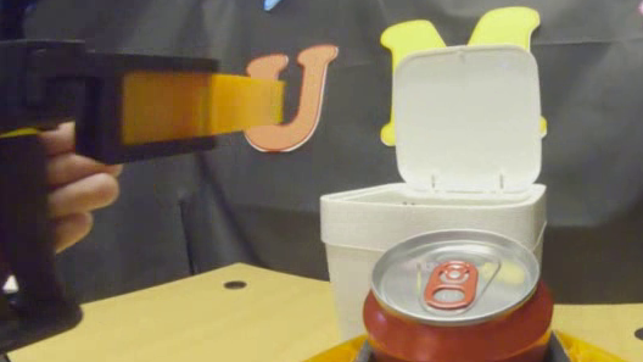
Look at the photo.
Q: The white bin located at x=368, y=235 is how far from the camera? Reply in plain English.
A: It's 332 mm away.
Q: Who is nearer to the camera, the pop can located at x=457, y=360 or the wooden table located at x=173, y=350? Reply in plain English.
A: The pop can is nearer the lens.
Q: How much further from the lens than point x=504, y=120 is point x=236, y=350? Reply in plain English.
A: That's about 177 mm.
Q: What is the Euclidean distance between the wooden table located at x=173, y=350 and point x=453, y=256? Reply in plain English.
A: That's roughly 638 mm.
